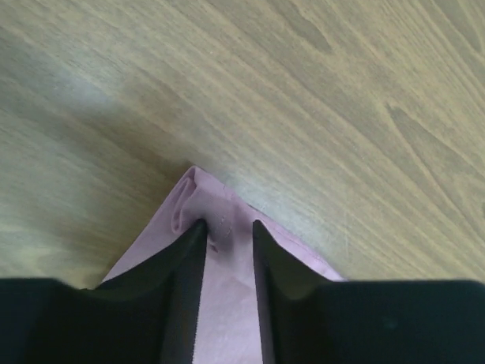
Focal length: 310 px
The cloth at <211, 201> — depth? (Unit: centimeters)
Depth: 14.7 centimeters.
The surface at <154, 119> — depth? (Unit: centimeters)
Depth: 14.2 centimeters.
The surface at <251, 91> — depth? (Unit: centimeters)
Depth: 15.4 centimeters.
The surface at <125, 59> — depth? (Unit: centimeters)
Depth: 13.3 centimeters.
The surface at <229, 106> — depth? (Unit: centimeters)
Depth: 15.2 centimeters.
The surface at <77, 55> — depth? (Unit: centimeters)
Depth: 12.7 centimeters.
